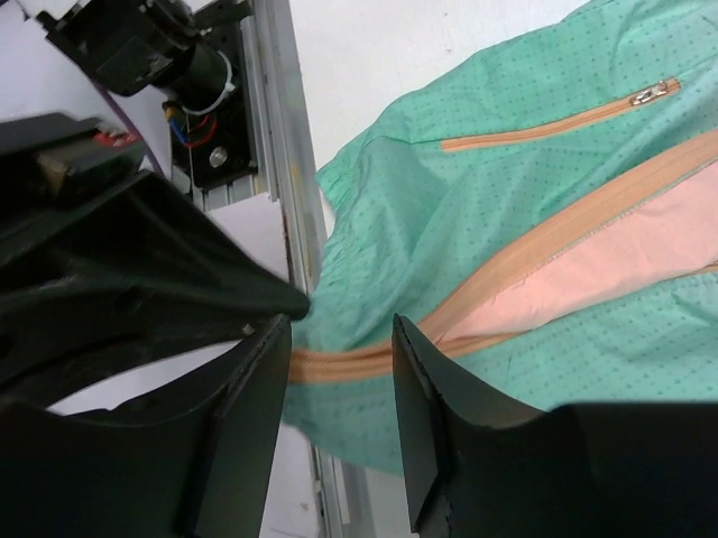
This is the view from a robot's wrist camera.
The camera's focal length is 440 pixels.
Input: I'd like the distance from the camera to the spot at (113, 82).
Output: 33.7 centimetres
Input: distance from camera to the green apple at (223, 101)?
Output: Green apple not visible
Input: Depth to the spot at (268, 298), please.
Output: 16.8 centimetres
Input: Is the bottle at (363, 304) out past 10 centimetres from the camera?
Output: Not in frame
